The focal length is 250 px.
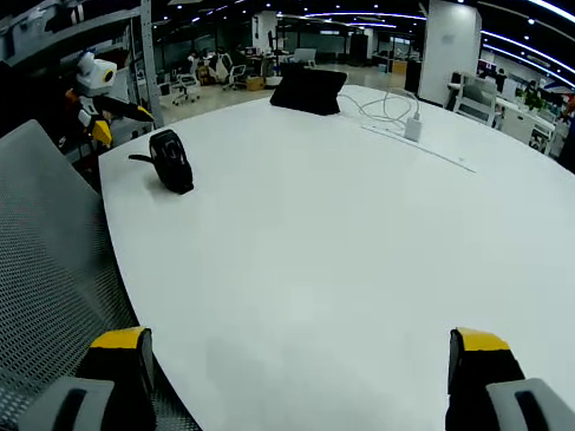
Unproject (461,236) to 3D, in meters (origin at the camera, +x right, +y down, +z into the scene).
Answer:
(0.228, 0.028, 0.273)

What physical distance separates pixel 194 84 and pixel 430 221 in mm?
5502

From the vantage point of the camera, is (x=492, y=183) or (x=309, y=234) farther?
(x=492, y=183)

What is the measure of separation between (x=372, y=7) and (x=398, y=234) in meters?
6.936

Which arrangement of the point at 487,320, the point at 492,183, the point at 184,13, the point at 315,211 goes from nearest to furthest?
the point at 487,320
the point at 315,211
the point at 492,183
the point at 184,13

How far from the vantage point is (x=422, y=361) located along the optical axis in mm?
161

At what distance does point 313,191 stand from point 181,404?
12.08 inches

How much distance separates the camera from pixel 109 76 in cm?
31.9

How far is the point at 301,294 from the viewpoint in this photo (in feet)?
0.737

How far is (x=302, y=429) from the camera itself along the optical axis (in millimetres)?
129

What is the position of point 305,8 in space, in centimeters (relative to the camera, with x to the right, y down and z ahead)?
(41.7, -533.2, 483.9)

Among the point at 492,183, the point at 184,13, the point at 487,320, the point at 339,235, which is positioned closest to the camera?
the point at 487,320

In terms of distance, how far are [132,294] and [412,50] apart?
6645mm

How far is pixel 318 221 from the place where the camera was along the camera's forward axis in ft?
1.003

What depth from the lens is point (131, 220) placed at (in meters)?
0.318

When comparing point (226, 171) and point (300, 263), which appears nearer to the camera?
point (300, 263)

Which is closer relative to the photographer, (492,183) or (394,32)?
(492,183)

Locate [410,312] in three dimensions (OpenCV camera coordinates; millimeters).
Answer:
(113, 90, 201)

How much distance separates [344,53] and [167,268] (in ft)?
22.128

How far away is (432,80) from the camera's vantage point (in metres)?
4.325

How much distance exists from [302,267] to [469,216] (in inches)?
10.51

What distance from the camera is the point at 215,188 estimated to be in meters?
0.372

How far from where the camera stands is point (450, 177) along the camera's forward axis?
1.295ft
